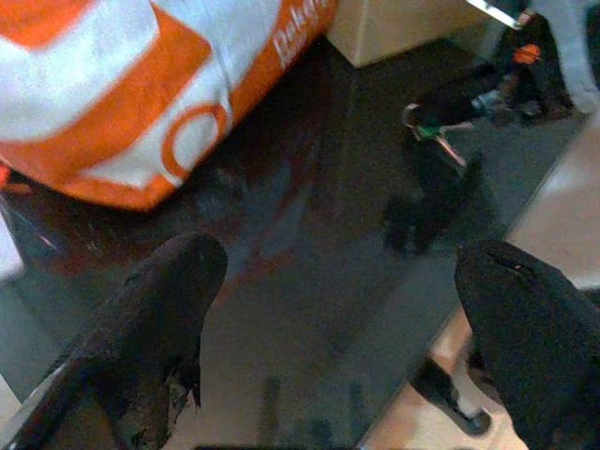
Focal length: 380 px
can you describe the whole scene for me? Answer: the camera looks down past two black gripper fingers at a glossy dark tabletop with reflections on it. a big bag with printing on it fills the upper left, with a plain brown box beside it. on the upper right there's a blurry cluster of dark and metallic parts, and a light floor shows past the table's edge.
What's the depth to the spot at pixel (503, 278)? Use a full sentence. Answer: Measured from the camera, the spot at pixel (503, 278) is 80 millimeters away.
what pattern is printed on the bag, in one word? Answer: stripes
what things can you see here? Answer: there's a bag, a cardboard-coloured box, a dark shiny surface, two black gripper fingers and a small jumble of dark and metallic parts.
